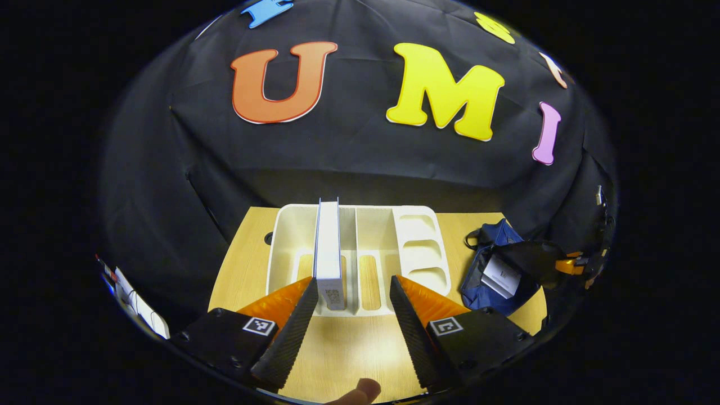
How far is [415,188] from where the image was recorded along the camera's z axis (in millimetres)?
535

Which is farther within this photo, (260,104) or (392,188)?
(392,188)

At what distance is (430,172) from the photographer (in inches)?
19.48

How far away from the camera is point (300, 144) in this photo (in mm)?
428

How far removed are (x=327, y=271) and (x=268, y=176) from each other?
43.4 centimetres

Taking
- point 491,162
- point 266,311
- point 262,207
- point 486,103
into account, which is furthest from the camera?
point 262,207

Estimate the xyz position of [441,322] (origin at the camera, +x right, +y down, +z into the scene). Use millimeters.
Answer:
(42, 68, 65)

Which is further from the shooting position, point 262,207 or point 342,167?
point 262,207

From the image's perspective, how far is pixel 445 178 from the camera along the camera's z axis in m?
0.508

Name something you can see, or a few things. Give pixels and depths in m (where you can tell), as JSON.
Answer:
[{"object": "blue schoolbag", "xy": [486, 270], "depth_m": 0.363}, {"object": "wooden counter", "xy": [337, 349]}, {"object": "white bookshelf", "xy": [418, 247], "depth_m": 0.323}]

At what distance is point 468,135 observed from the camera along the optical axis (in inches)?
16.02

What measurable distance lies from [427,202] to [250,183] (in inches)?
23.59

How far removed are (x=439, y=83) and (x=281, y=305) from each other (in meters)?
0.546

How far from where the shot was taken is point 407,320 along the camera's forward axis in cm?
8.6

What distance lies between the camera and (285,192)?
1.748 ft

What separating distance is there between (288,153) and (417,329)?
0.495 meters

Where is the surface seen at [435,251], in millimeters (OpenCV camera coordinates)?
(150, 104, 317)

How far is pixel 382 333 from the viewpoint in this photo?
284 mm
